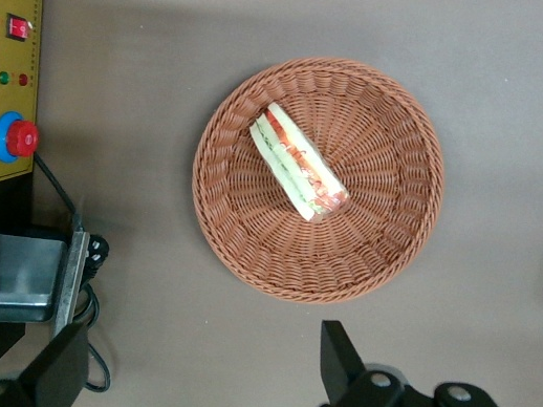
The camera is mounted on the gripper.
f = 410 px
Operator: If told to leave out the wider object, which of the round reddish-brown woven wicker basket at (371, 132) or the red button at (22, 133) would you keep?
Robot: the red button
Operator: Would someone be mistaken to describe the red button at (22, 133) as smaller than the round reddish-brown woven wicker basket at (371, 132)?
Robot: no
